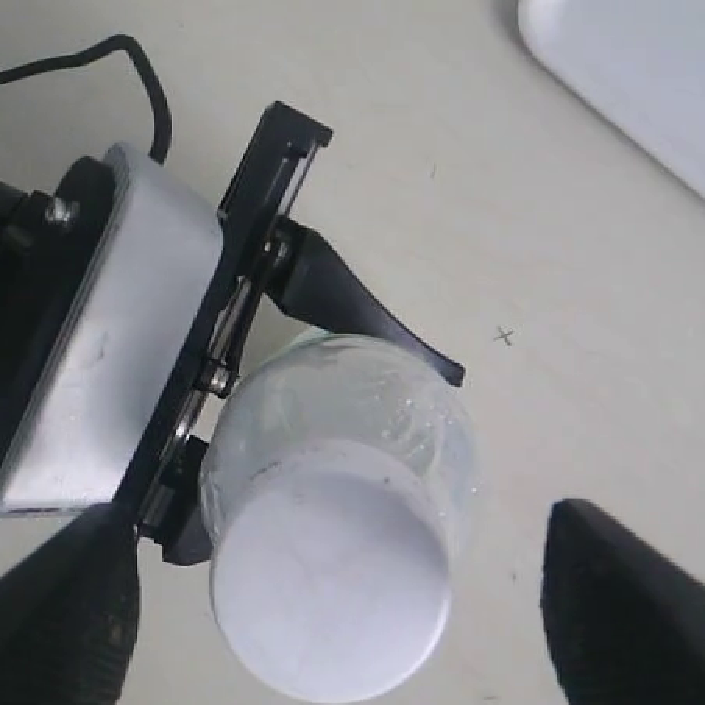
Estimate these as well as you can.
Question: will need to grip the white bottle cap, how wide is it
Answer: 3.9 centimeters.

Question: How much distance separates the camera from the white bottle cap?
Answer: 12.4 centimeters.

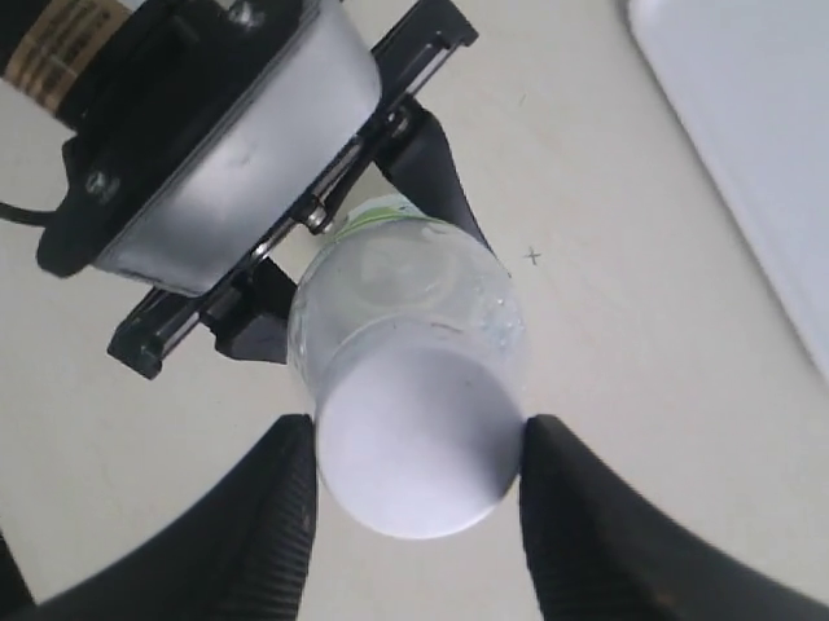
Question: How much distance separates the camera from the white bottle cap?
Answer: 11.7 centimeters.

